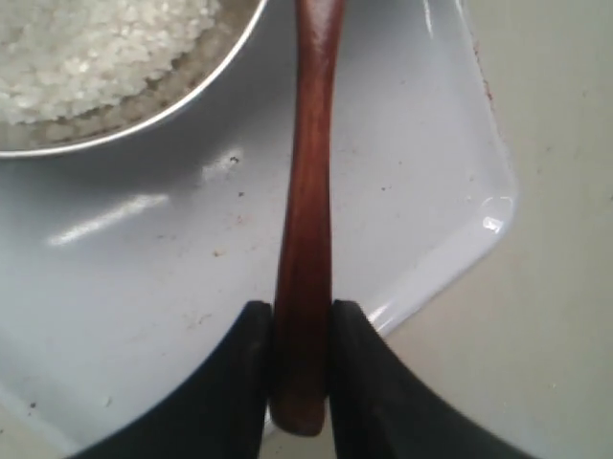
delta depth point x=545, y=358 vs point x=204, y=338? roughly 12.6 centimetres
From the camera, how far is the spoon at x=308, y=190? roughly 10.5 centimetres
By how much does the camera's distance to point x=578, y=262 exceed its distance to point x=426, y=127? roughly 9.0 centimetres
